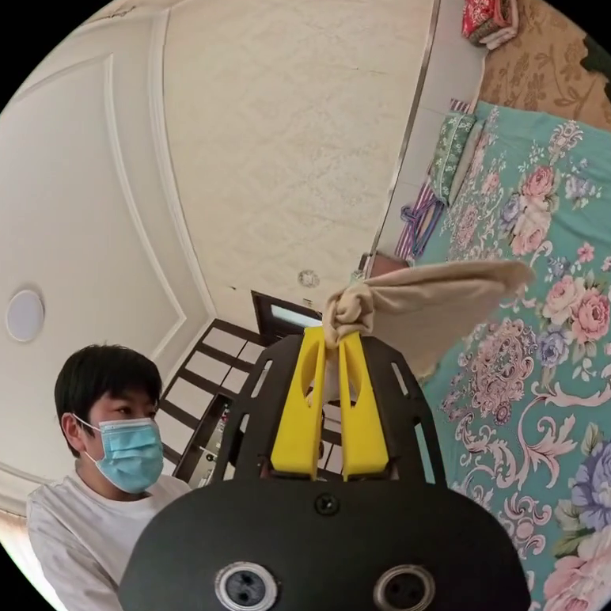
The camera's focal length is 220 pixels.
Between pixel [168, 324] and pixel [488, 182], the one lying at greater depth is pixel [168, 324].
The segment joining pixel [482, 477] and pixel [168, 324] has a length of 3.55 m.
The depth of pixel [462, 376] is 0.52 m.
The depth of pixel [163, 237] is 2.46 m.
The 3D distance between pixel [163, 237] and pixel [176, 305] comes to 1.00 m.
